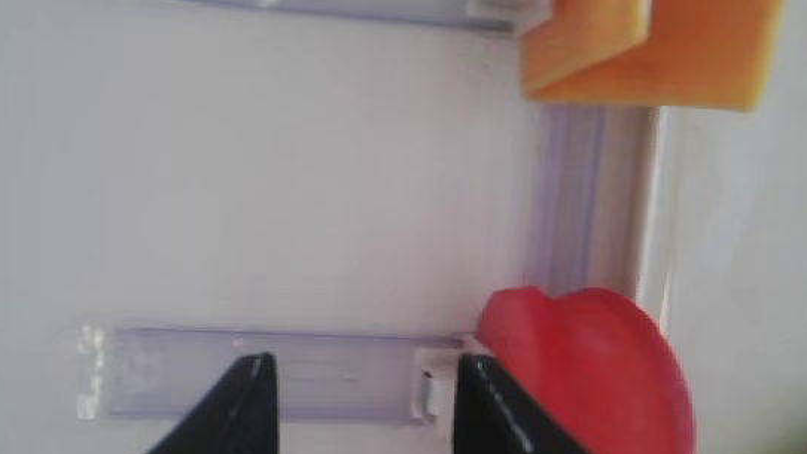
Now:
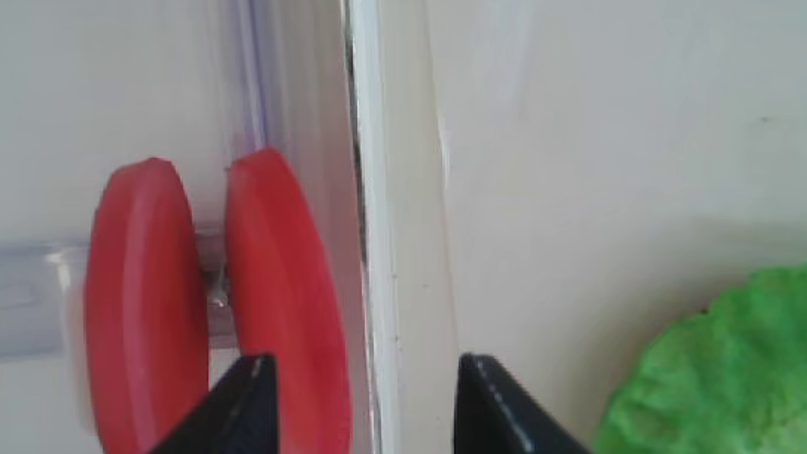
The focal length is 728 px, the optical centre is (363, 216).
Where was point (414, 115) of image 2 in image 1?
[655, 277]
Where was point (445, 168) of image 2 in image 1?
[671, 319]
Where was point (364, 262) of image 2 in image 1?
hidden
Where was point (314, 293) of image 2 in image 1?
[677, 396]
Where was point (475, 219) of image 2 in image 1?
[687, 359]
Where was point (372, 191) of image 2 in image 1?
hidden
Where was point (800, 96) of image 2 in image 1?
out of view
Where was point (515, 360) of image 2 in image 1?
out of view
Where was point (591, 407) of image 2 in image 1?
out of view
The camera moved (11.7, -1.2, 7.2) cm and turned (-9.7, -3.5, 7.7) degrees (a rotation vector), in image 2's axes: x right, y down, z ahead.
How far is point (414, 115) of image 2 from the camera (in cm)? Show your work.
Match in image 1: (655, 277)
Lens distortion: small
With the camera's turn undone = (655, 277) rotated by (9.7, 3.5, -7.7) degrees = (707, 110)
Disparity in x = 707 - 414 = 293 px
Pixels from centre = 707 - 363 = 344 px
Depth = (focal length * move right - pixels from centre * move ahead) / disparity = (728 * 11.7 - 344 * 7.2) / 293 = (8517.6 - 2476.8) / 293 = 6040.8 / 293 = 20.6 cm
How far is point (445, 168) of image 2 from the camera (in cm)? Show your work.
Match in image 1: (671, 319)
Lens distortion: small
With the camera's turn undone = (671, 319) rotated by (9.7, 3.5, -7.7) degrees = (726, 150)
Disparity in x = 726 - 445 = 281 px
Pixels from centre = 726 - 363 = 363 px
Depth = (focal length * move right - pixels from centre * move ahead) / disparity = (728 * 11.7 - 363 * 7.2) / 281 = (8517.6 - 2613.6) / 281 = 5904 / 281 = 21.0 cm
